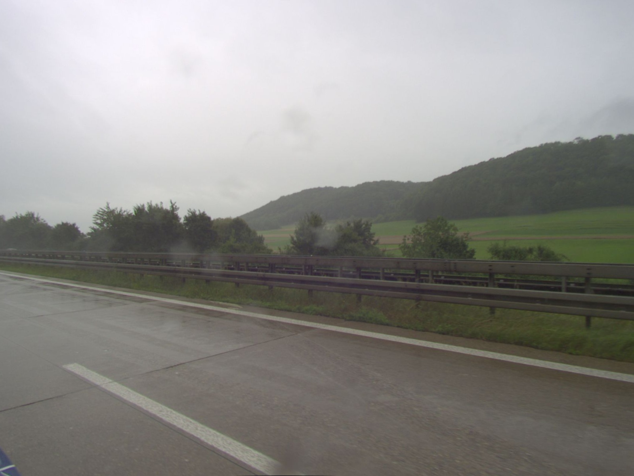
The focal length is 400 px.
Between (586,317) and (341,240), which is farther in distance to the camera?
(341,240)

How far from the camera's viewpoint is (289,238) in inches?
1647

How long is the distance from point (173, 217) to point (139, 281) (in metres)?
44.0

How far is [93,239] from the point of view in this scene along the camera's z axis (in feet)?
233

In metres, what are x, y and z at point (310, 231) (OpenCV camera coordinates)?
(-0.75, -0.62, 40.09)

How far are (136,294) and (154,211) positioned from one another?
173 ft

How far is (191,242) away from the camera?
5228 centimetres

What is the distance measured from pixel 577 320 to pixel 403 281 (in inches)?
188

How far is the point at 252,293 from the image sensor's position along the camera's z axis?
34.2 ft

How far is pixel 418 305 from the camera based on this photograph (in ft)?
24.0

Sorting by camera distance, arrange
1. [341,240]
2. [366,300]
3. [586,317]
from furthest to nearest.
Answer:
[341,240] > [366,300] > [586,317]

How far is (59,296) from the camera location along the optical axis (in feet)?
39.5

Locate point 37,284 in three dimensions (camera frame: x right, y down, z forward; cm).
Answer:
(-1189, 191, 1598)

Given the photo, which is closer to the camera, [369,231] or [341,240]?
[341,240]

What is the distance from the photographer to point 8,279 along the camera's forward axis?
60.1ft

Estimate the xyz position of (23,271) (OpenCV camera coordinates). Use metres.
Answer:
(-16.21, 1.80, 20.69)

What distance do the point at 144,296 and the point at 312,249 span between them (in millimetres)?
28359

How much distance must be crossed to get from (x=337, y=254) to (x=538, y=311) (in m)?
31.5

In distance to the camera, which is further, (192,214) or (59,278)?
(192,214)

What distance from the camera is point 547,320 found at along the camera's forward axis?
20.9 feet

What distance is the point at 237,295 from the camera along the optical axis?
1061cm

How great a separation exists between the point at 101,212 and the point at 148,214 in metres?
13.7

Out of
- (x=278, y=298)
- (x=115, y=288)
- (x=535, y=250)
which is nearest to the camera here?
(x=278, y=298)
